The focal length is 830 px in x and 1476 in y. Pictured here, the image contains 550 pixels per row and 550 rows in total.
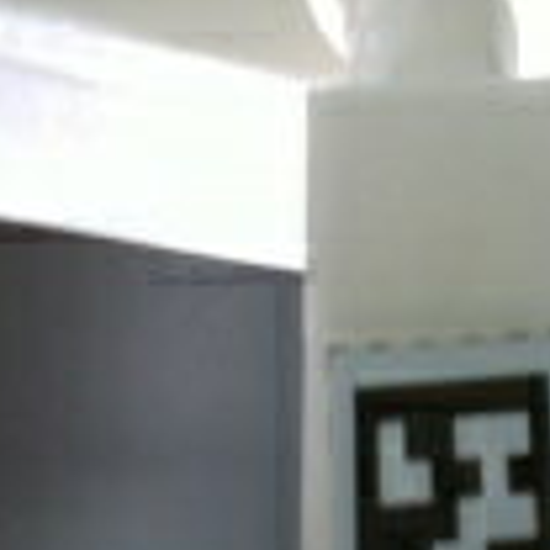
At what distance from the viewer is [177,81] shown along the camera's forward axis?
0.138 metres

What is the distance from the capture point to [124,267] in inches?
7.97

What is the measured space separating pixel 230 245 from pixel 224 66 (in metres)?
0.024

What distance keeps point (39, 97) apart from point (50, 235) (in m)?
0.060

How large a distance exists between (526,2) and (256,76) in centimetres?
4.3

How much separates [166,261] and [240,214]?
5.4cm

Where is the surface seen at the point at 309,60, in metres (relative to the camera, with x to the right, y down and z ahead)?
(0.006, -0.020, 0.138)

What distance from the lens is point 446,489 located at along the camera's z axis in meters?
0.076

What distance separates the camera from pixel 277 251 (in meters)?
0.154

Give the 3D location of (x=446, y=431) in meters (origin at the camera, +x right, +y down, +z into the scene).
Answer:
(0.016, 0.008, 0.077)

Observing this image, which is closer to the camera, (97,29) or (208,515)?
(97,29)

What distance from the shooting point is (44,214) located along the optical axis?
15.2 cm

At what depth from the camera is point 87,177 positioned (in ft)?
0.485

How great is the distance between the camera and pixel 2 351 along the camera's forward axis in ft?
0.711

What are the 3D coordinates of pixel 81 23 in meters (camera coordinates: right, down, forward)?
(-0.029, -0.021, 0.135)

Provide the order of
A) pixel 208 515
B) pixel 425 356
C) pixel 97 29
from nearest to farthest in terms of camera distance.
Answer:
pixel 425 356
pixel 97 29
pixel 208 515

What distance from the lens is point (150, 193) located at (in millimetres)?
149

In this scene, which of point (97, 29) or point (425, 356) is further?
point (97, 29)

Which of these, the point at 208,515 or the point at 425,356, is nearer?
the point at 425,356

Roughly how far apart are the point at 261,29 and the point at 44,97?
0.113 ft

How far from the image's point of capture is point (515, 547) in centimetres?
7.4

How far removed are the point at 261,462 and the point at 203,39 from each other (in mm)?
113

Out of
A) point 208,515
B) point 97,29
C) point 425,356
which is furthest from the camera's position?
point 208,515
